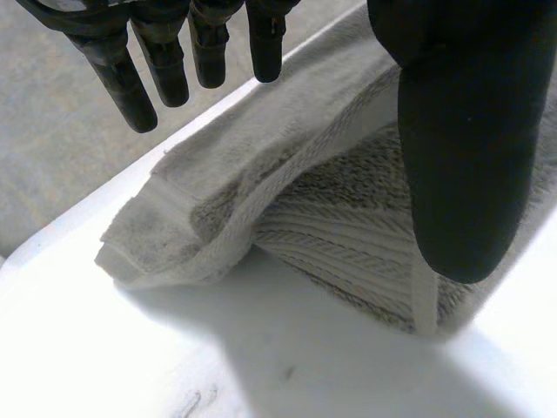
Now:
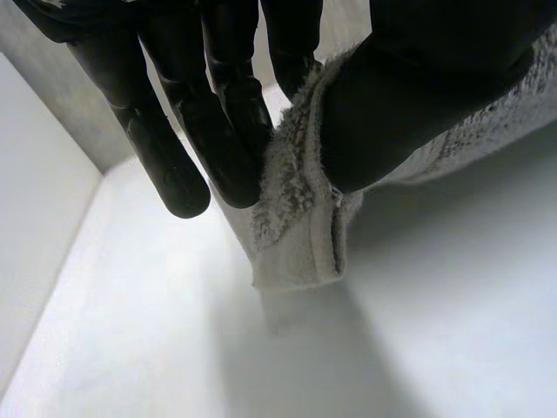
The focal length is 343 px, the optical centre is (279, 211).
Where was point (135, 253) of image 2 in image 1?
[23, 348]
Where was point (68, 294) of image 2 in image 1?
out of view
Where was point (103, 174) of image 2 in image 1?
[5, 257]
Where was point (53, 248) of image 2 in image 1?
out of view
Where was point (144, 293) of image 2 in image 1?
[25, 403]
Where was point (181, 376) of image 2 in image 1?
out of view
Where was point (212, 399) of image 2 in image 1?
out of view
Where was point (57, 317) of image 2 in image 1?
out of view
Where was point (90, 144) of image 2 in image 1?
out of view
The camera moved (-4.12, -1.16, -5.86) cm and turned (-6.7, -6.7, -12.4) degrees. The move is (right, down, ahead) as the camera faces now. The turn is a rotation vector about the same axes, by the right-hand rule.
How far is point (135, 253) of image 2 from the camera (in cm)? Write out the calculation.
In image 1: (23, 348)
Lens distortion: small
With the camera's turn undone = (23, 348) rotated by (6.7, 6.7, 12.4) degrees = (70, 248)
Parallax in x = 70 - 135 = -65 px
Pixels from centre = 70 - 279 = -209 px
Depth = (focal length · move right - pixels from centre · move ahead) / parallax = (343 · (-4.12) - (-209) · (-5.86)) / (-65) = (-1413.16 - 1224.74) / (-65) = -2637.9 / (-65) = 40.6 cm
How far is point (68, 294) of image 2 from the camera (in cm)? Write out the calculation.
In image 1: out of view, so can't triangulate
Estimated depth ≈ 38.8 cm
